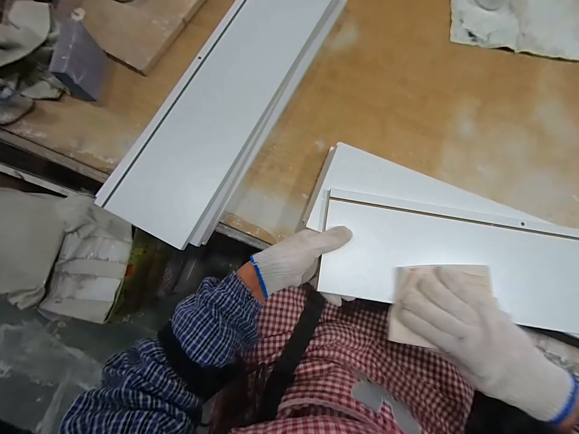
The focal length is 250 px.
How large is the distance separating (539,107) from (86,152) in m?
0.84

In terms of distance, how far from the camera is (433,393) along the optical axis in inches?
15.73

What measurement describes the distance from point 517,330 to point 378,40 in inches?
20.90

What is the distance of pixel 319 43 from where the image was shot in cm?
46.8

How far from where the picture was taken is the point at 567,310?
1.694ft

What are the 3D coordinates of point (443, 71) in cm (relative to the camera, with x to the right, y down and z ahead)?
(30.3, -28.6, 48.1)

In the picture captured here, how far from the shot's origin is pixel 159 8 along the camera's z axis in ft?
1.52

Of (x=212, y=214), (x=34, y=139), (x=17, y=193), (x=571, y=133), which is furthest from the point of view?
(x=17, y=193)

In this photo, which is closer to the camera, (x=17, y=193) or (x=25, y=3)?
(x=25, y=3)

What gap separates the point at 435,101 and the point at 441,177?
0.504 feet

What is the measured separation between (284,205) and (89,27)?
19.01 inches

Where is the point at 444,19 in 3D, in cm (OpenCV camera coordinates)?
(31.7, -40.4, 50.1)

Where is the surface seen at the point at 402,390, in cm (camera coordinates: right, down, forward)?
(18.8, 28.9, 40.7)

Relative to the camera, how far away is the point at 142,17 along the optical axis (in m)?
0.46

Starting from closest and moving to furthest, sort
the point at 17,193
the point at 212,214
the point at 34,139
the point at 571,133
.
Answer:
the point at 212,214
the point at 34,139
the point at 571,133
the point at 17,193

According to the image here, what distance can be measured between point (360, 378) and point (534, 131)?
54.2 cm

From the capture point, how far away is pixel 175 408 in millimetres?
242

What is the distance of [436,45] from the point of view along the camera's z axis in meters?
0.49

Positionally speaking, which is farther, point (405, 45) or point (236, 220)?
point (405, 45)

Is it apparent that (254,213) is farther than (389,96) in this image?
No

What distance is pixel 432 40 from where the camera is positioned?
493 millimetres

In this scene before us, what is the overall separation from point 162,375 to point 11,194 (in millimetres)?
673

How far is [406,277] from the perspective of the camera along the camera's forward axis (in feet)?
1.04
